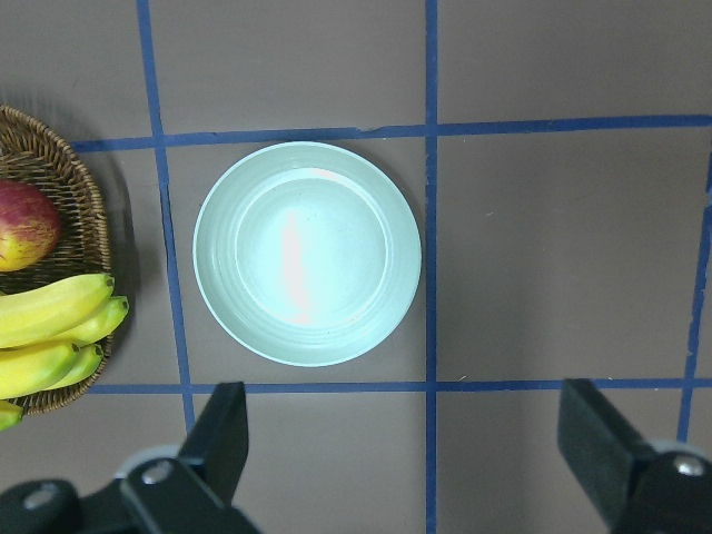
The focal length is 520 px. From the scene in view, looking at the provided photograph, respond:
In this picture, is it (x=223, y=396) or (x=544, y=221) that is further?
(x=544, y=221)

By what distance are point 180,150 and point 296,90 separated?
116 mm

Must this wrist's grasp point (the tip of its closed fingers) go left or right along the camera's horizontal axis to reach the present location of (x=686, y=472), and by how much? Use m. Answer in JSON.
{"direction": "right", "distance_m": 0.048}

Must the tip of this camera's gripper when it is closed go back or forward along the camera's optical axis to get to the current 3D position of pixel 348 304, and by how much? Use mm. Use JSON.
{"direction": "forward", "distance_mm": 314}

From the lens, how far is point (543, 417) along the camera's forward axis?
1.638ft

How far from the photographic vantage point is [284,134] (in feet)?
1.478

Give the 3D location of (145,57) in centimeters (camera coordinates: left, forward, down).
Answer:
(18.7, 44.2, -17.8)

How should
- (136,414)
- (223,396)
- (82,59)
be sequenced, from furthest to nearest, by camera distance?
(136,414)
(82,59)
(223,396)

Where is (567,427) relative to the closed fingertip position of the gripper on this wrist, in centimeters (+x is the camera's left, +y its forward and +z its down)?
(-4.3, -2.0, 0.5)

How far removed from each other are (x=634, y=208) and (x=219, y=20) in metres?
0.388

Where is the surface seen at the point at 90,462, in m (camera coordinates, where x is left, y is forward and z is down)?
(0.283, 0.534, 0.203)

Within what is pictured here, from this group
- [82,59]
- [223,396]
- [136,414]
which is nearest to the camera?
[223,396]

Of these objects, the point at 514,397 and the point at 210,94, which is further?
the point at 514,397

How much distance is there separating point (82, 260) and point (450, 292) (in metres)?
0.336

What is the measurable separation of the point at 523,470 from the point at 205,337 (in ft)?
1.104

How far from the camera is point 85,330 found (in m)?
0.421

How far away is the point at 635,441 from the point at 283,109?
398 mm

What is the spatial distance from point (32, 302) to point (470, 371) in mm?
372

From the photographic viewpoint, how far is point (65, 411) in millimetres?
522

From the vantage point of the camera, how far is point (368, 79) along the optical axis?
437 mm

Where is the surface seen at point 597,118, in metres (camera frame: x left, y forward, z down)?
(-0.195, 0.436, -0.124)

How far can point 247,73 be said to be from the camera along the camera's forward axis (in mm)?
441

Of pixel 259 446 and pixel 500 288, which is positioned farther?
pixel 259 446

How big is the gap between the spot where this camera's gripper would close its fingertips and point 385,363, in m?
0.339

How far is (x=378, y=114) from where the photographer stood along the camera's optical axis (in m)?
0.443

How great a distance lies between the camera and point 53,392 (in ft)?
1.584

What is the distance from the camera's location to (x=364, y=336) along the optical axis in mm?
469
